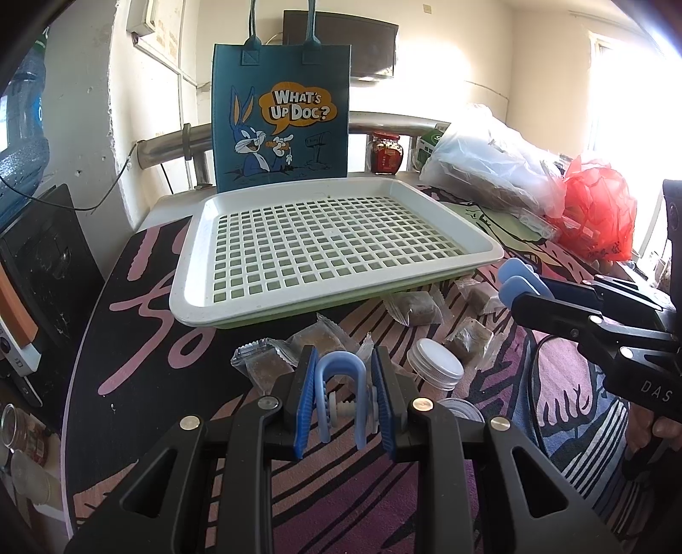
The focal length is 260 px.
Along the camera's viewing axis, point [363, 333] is 195 mm out.
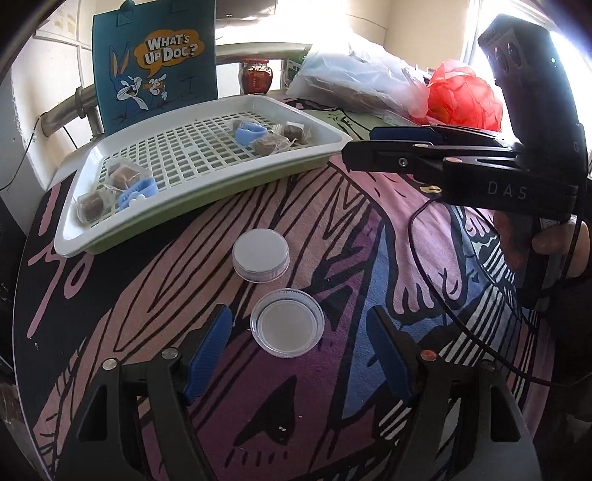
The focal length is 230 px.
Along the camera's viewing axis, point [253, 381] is 108 mm out.
